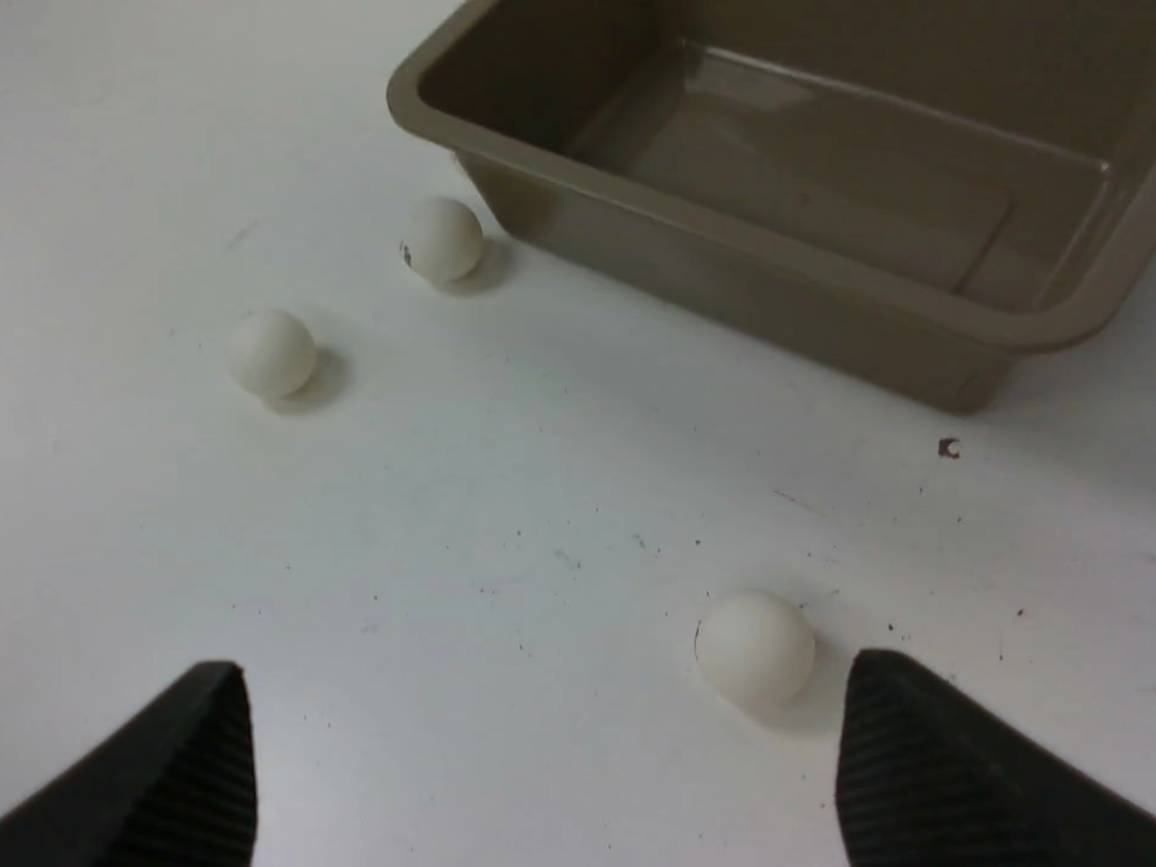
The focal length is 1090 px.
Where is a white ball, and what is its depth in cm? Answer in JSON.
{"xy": [755, 646], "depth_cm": 36.1}
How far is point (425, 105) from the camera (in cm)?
46.6
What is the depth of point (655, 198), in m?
0.41
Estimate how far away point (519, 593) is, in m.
0.43
